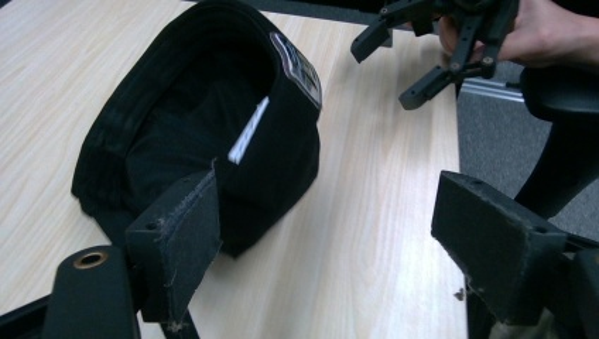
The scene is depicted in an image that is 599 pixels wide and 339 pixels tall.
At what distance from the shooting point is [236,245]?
0.216 metres

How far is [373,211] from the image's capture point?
0.256m

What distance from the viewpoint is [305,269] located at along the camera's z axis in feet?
0.755

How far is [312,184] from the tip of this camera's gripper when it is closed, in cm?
15.5

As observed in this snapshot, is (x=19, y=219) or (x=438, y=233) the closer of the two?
(x=438, y=233)

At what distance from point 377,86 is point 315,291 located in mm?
224

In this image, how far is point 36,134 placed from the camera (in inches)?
11.71

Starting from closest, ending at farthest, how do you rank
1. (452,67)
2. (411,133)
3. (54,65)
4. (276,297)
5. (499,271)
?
(499,271) → (276,297) → (452,67) → (411,133) → (54,65)

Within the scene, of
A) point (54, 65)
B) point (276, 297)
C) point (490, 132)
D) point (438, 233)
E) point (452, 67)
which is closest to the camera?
point (438, 233)

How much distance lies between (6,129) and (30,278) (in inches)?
6.67

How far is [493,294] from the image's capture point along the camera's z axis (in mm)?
74

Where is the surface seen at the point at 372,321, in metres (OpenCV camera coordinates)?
(0.050, 0.105, 0.211)

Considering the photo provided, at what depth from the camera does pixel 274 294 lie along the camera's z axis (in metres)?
0.220

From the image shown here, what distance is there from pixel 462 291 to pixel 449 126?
0.160 metres

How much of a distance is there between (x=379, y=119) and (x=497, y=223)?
247mm

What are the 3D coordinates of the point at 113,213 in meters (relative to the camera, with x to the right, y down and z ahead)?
(-0.147, 0.035, 0.240)

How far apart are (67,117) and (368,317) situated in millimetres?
338

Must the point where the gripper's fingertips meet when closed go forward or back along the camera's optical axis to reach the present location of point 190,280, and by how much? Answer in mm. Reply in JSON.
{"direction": "back", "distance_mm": 36}

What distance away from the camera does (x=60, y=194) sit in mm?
263

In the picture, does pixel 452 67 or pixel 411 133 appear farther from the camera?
pixel 411 133

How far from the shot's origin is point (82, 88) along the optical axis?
0.333 metres

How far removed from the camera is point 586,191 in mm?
1004

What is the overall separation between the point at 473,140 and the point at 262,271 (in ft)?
3.739

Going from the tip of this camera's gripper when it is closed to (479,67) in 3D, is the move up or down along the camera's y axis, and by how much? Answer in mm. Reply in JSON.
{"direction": "up", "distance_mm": 87}

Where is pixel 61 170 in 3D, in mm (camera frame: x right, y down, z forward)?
(-216, 0, 276)

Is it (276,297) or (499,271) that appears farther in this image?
(276,297)

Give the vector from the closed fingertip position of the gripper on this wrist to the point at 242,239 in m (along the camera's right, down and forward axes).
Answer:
(-0.048, 0.039, 0.092)
